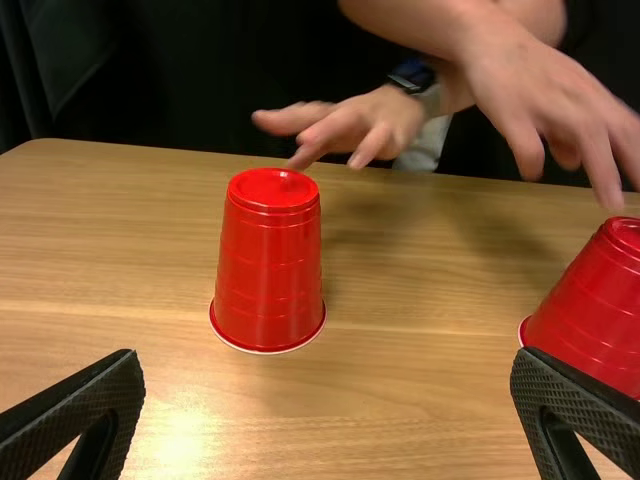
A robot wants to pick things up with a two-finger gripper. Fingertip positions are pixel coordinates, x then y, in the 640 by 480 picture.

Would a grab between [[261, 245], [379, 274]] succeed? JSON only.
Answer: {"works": false, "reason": "finger_hits_object"}

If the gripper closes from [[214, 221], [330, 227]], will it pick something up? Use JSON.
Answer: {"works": true}

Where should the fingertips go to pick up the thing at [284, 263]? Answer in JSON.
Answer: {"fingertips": [[206, 229], [336, 235]]}

